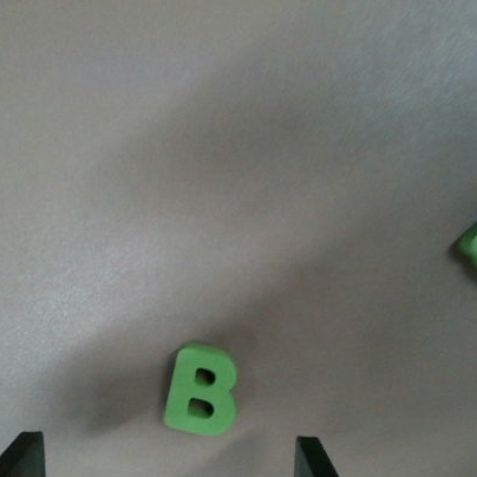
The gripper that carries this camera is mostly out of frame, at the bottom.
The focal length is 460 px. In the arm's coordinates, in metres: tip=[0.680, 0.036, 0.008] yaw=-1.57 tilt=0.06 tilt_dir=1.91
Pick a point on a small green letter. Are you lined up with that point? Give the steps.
Small green letter: at (201, 407)
Where the gripper would land: (173, 447)
Gap right in the image: about 0.011 m
Gap up in the image: about 0.017 m
Image right, in the arm's axes = (cos(yaw), sin(yaw)) = (cos(-1.57), sin(-1.57)) = (0.001, -1.000)
Image up, in the arm's axes = (-sin(yaw), cos(yaw)) = (1.000, 0.001)
Move = gap right * image right + gap up * image up = 0.011 * (0.001, -1.000) + 0.017 * (1.000, 0.001) = (0.017, -0.011) m
Goal = tip + move = (0.680, 0.036) + (0.017, -0.011) = (0.697, 0.025) m
Length of the move = sqrt(0.017^2 + (-0.011)^2) = 0.02025 m
Lined up (within 0.02 m)? 0.02025 >= 0.02, so no
